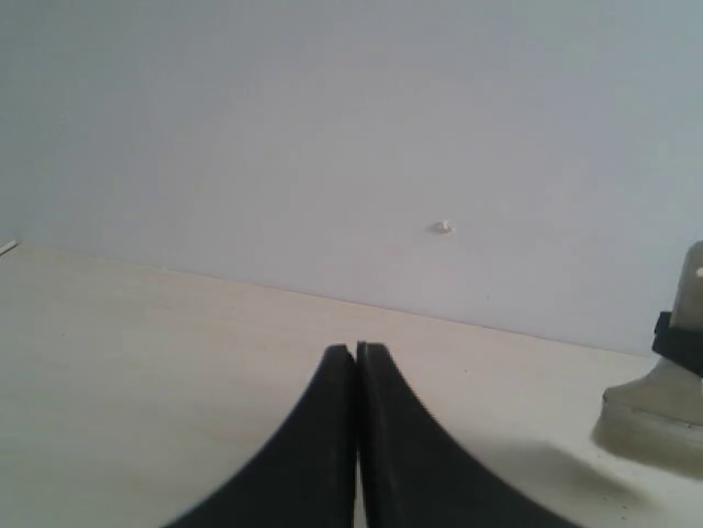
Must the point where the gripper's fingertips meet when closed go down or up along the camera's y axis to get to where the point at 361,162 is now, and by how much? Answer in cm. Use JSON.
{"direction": "up", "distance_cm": 12.2}

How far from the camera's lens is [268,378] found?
1.673 ft

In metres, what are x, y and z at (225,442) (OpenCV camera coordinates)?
(-0.096, 0.157, 0.422)

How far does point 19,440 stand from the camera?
38.6 cm

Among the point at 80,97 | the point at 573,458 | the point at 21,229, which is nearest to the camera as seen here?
the point at 573,458

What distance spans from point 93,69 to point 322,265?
1.092ft

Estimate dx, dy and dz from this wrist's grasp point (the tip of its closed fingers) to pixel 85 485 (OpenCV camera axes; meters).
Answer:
(-0.177, 0.131, 0.242)

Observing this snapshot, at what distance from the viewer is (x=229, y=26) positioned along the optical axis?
1.841ft

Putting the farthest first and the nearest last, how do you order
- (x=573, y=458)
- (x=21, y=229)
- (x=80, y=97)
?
(x=21, y=229), (x=80, y=97), (x=573, y=458)

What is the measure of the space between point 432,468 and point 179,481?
0.36 meters

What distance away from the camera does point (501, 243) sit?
2.227 feet

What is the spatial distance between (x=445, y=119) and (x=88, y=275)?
44.6 cm

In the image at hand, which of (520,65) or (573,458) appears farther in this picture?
(520,65)

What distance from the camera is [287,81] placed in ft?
1.92

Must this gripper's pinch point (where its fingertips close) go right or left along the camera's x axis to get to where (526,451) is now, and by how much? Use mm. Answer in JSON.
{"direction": "right", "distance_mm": 157}

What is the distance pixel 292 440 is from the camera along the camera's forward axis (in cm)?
7.9

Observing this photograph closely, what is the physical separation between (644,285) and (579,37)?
1.097ft

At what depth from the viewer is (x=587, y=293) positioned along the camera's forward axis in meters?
0.71

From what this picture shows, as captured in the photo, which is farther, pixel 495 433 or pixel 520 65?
pixel 520 65

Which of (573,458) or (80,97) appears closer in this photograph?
(573,458)

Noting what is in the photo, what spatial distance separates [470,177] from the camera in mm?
641

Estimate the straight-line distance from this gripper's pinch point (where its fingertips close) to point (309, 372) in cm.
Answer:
42.7

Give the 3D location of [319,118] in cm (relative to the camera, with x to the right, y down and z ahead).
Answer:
(-3.4, -13.5, 60.4)

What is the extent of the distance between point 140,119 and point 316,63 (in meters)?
0.20

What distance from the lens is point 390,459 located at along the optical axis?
7.3cm

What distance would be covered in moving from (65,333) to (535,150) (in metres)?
0.53

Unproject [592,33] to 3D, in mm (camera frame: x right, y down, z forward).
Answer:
(258, -218, 579)
